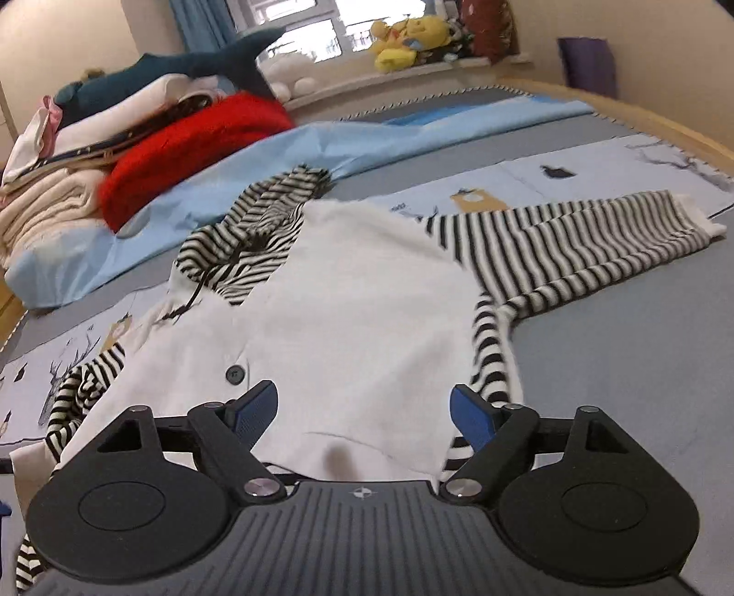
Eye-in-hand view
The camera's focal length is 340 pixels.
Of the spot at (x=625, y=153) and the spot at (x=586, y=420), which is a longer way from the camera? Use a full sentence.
Ranking the spot at (x=625, y=153) and the spot at (x=586, y=420) by depth, the farther comes out as the spot at (x=625, y=153).

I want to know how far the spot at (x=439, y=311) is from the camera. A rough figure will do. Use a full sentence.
The spot at (x=439, y=311) has a depth from the camera of 300 mm.

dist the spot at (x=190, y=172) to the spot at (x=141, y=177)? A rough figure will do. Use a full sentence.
The 3D distance between the spot at (x=190, y=172) and the spot at (x=141, y=177) comes to 139 mm.

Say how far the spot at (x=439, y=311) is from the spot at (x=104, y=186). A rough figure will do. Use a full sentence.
From the spot at (x=439, y=311) to the spot at (x=104, y=186) it is 966 mm.

